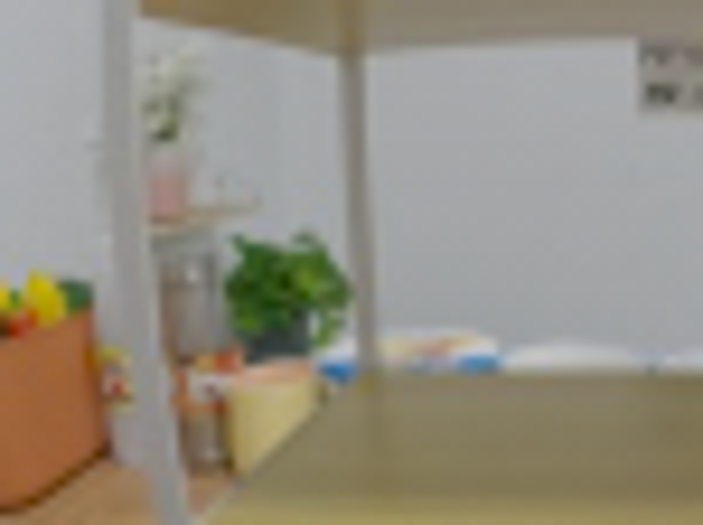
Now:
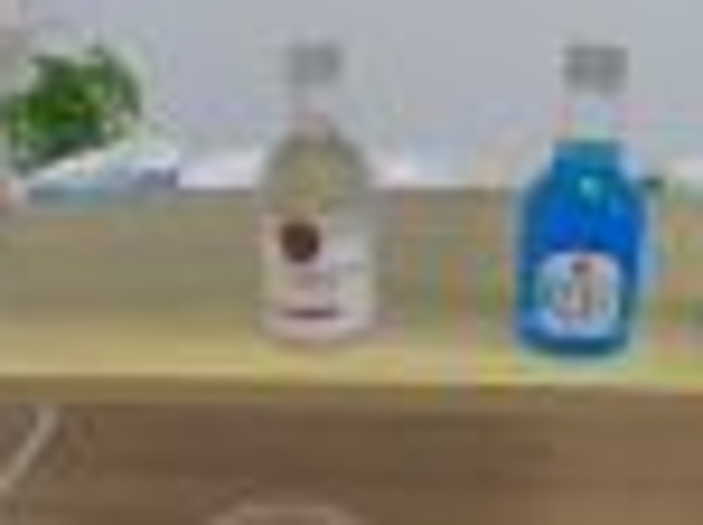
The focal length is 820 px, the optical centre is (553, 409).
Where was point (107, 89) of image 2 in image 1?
[316, 279]
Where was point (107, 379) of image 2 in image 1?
out of view
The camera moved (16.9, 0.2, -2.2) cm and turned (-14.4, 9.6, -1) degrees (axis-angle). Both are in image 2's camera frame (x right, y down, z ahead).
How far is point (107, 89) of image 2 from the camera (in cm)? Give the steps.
In image 1: (316, 279)
Lens distortion: too large to triangulate
Depth by eye ≈ 126.5 cm
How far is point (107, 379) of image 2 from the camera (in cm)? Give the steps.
In image 1: out of view, so can't triangulate
Depth by eye ≈ 24.6 cm
